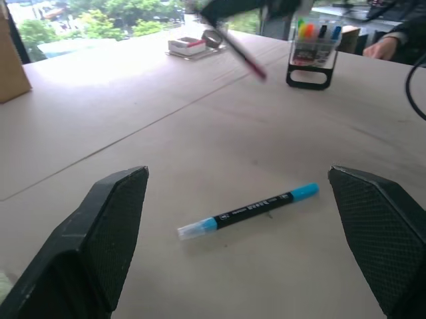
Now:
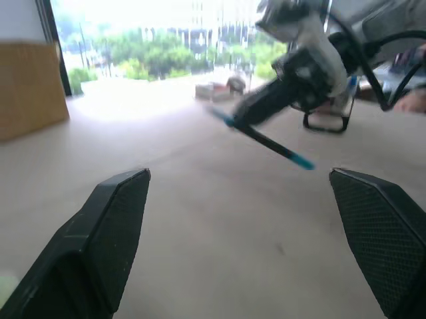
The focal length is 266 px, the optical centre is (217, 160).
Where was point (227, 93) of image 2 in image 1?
[203, 50]
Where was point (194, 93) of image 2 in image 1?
[166, 49]
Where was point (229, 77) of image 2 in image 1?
[203, 31]
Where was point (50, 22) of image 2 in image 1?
out of view
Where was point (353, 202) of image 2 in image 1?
on the gripper
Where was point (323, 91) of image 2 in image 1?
moved
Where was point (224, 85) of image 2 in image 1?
[199, 40]
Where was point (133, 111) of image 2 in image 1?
[103, 76]
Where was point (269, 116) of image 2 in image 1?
moved
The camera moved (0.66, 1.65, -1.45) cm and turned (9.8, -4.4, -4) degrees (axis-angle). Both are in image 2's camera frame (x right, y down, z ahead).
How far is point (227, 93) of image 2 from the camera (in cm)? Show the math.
Same point in image 1: (203, 50)
Lens distortion: small
Corrected for the turn = (203, 50) rotated by (-9.8, 4.4, 4) degrees = (229, 100)
Shift in y = 100 − 93 = 7 px, too small to triangulate
Depth by eye ≈ 68.5 cm
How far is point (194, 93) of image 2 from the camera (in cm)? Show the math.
Same point in image 1: (166, 49)
Lens distortion: small
Corrected for the turn = (166, 49) rotated by (-9.8, 4.4, 4) degrees = (195, 98)
Shift in y = 98 − 93 = 5 px, too small to triangulate
Depth by eye ≈ 73.1 cm
